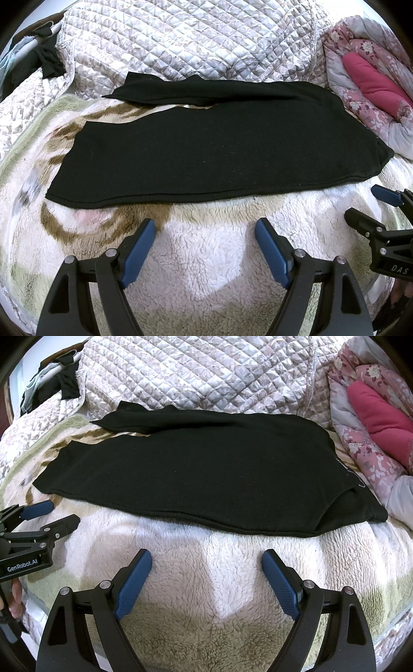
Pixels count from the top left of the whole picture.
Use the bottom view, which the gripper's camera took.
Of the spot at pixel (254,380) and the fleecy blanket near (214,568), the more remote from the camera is the spot at pixel (254,380).
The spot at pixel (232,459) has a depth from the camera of 17.9 cm.
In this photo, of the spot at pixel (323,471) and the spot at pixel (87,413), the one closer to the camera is the spot at pixel (323,471).
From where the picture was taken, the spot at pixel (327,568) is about 10.0 cm away.
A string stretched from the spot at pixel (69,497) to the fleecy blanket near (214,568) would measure 20.2 cm.
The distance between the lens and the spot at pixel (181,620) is 8.3 cm.
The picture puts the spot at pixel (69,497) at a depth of 15.4 cm.
